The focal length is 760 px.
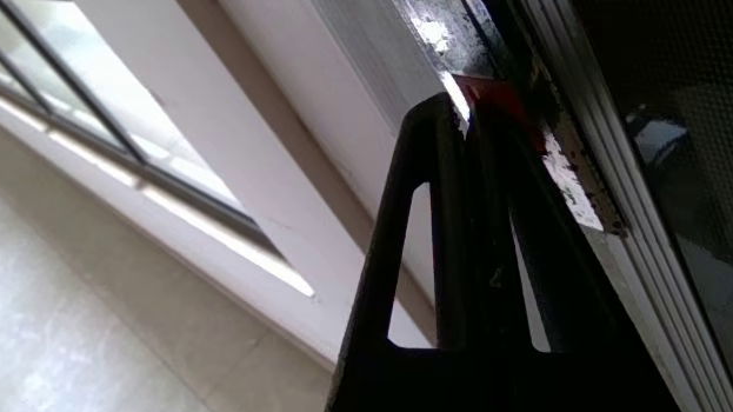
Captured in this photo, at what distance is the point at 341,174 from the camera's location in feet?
3.07

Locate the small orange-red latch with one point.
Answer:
(507, 98)

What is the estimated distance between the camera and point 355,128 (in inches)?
31.74

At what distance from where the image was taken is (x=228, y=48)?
825 millimetres

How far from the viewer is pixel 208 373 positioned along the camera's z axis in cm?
224.6
